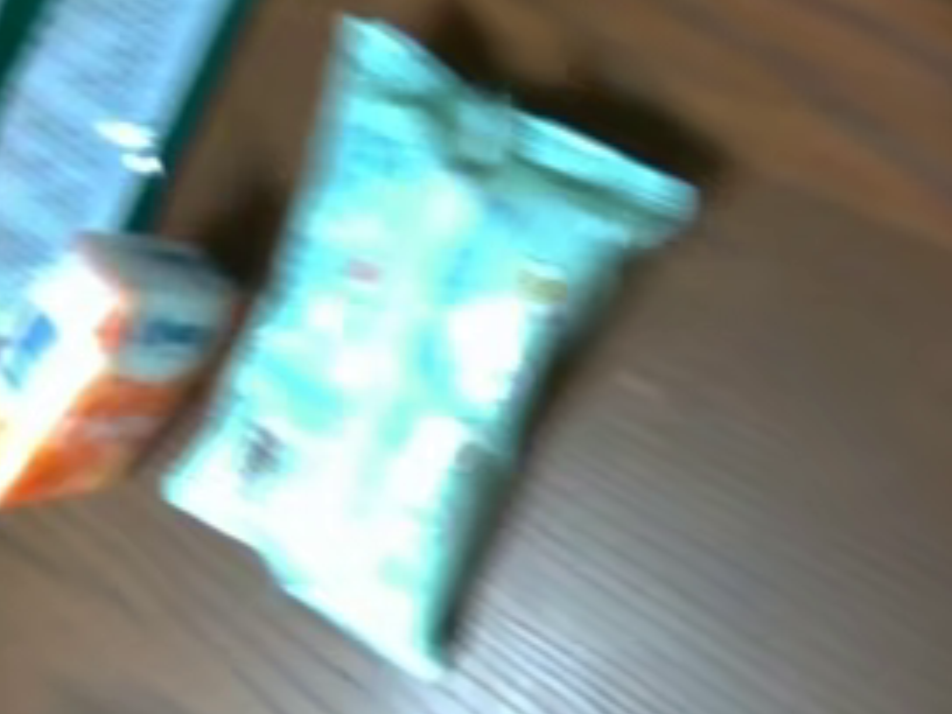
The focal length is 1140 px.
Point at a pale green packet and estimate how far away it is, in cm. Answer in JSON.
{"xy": [470, 225], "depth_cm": 23.7}
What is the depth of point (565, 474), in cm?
26.6
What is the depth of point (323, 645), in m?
0.303
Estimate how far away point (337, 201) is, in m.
0.261
